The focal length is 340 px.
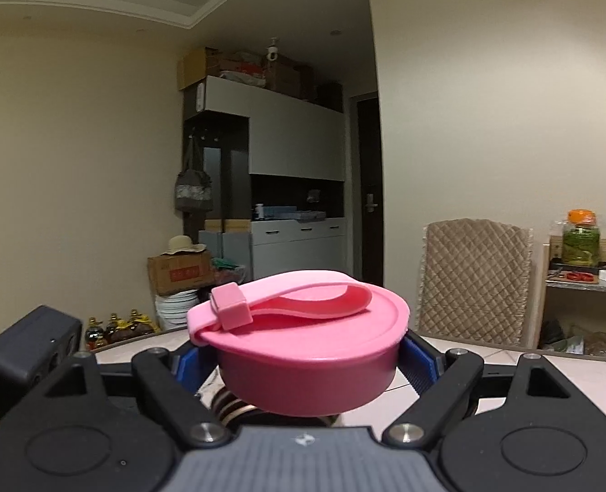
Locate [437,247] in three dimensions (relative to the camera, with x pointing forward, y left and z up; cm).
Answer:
(120.2, -50.4, -0.3)

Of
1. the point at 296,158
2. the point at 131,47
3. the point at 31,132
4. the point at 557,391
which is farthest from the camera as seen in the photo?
the point at 296,158

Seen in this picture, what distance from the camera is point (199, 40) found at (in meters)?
2.19

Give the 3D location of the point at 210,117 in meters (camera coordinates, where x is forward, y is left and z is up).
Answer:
(2.358, 0.698, 0.967)

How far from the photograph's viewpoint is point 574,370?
0.37m

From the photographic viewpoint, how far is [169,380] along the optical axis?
0.255 ft

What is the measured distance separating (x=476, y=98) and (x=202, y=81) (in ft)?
6.10

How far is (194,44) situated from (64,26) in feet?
3.51

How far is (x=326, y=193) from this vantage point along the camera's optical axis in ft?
11.09

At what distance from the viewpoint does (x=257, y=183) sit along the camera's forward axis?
8.944ft

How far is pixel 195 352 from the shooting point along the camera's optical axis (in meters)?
0.11

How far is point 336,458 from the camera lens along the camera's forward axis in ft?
0.16

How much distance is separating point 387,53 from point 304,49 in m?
1.36

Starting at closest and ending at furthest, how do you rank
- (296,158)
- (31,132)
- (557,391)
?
(557,391)
(31,132)
(296,158)

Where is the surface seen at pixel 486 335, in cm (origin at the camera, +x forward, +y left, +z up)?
(105.3, -65.4, -31.5)

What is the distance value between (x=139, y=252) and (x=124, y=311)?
17.01 inches

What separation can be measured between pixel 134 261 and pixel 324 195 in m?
1.95

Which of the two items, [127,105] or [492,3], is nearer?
[492,3]

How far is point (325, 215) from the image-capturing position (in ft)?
10.39

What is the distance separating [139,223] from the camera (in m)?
2.19

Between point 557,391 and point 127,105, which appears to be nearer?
point 557,391

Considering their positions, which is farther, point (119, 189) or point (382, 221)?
point (382, 221)

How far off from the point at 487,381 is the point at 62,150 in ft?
7.85
